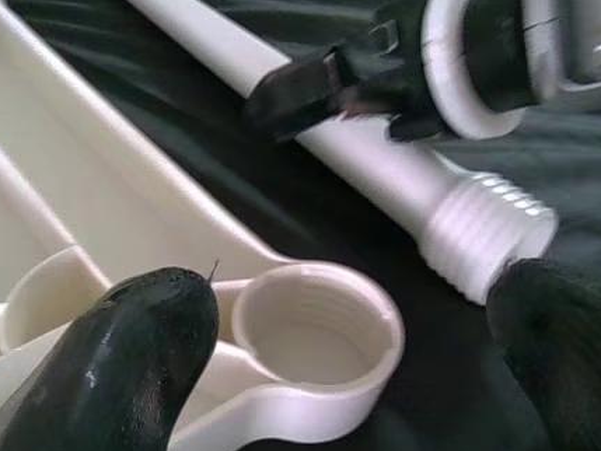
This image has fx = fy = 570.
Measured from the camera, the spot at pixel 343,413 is 0.21m away.
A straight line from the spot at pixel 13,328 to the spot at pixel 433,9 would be 0.19m long.
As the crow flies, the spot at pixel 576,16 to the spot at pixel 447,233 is 0.11m.
